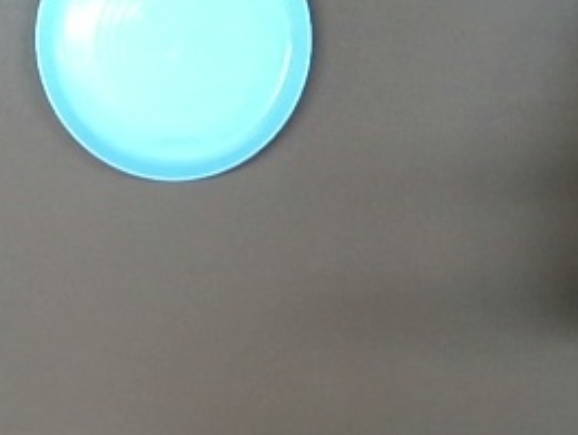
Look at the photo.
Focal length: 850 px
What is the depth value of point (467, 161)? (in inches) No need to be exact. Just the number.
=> 24
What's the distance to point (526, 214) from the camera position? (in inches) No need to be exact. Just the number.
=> 25
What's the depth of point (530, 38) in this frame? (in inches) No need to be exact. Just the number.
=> 24
